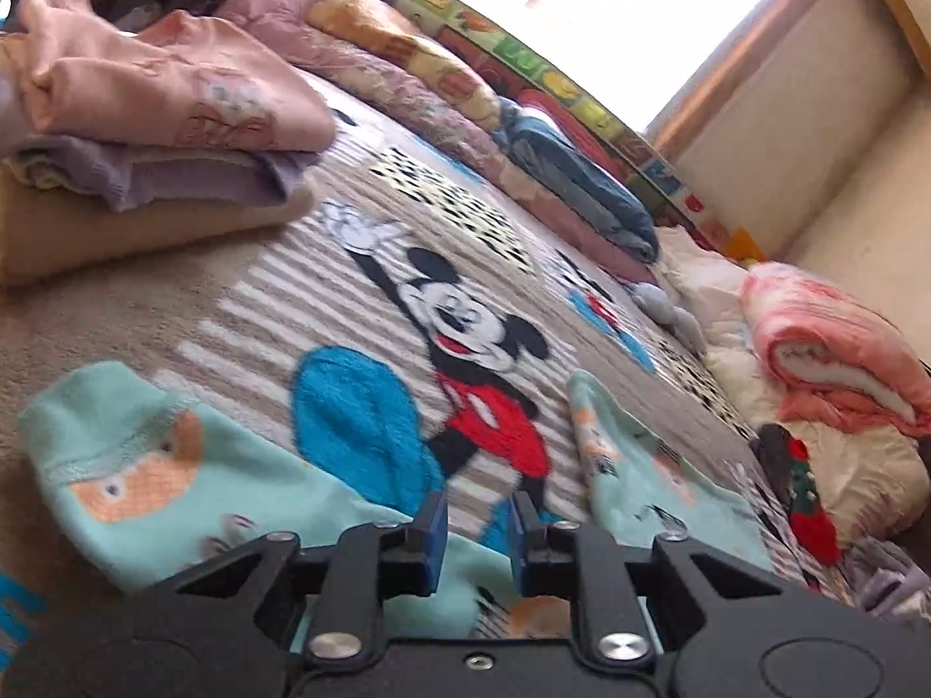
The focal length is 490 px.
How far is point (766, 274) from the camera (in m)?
1.244
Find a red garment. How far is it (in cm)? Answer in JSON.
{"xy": [486, 416], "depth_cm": 32.0}
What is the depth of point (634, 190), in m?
1.673
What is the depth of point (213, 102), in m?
0.187
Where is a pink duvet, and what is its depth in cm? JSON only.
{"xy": [849, 369], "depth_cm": 94.0}
